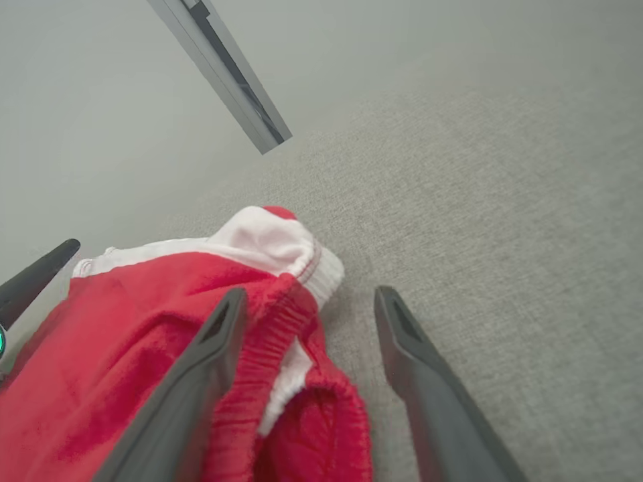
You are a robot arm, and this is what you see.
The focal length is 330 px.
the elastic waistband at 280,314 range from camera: 0.107 metres
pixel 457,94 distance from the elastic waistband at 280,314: 0.175 metres
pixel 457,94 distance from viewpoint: 0.204 metres
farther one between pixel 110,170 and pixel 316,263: Pixel 110,170
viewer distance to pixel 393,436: 0.091 metres
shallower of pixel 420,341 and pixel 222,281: Pixel 420,341
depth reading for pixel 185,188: 0.641 metres
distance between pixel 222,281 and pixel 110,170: 0.616 metres
